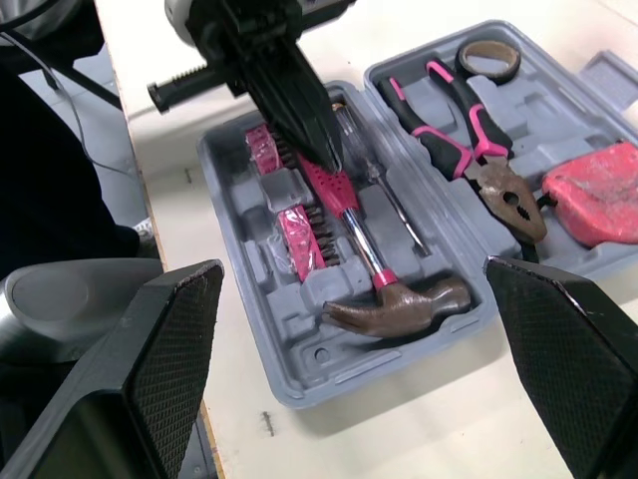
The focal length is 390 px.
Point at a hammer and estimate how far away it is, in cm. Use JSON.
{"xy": [404, 311], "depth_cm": 19.2}
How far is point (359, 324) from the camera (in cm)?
19.1
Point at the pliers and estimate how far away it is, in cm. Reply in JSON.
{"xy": [503, 192], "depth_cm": 22.3}
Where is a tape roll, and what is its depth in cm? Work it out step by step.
Position in the image: (499, 50)
Endpoints: (457, 54), (520, 66)
Apparent span = sqrt((520 - 457)**2 + (66 - 54)**2) = 64 px
Physical span ~ 4.5 cm
Distance from the camera = focal length * physical span / apparent span = 390 * 4.5 / 64 = 27.4 cm
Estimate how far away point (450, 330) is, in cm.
18.7
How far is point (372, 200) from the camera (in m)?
0.24
